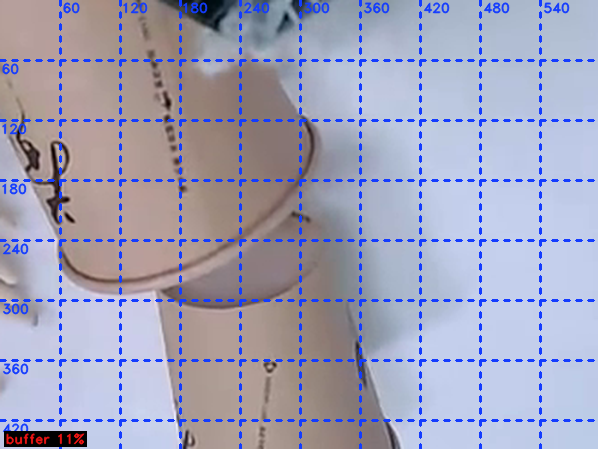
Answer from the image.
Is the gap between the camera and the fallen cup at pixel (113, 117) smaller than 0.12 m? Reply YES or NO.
NO

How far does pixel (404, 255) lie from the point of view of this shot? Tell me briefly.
The depth is 0.289 m.

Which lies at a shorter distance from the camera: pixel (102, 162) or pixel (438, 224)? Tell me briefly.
Pixel (102, 162) is nearer the lens.

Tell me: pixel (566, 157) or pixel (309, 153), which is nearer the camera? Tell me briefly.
The closer one is pixel (309, 153).

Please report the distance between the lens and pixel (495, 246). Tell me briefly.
Looks like 0.298 m.

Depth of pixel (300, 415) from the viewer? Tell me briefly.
Somewhere near 0.232 m.

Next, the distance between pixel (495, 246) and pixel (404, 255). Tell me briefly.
I get 0.034 m.

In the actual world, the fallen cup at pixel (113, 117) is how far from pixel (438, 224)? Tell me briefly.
0.151 m

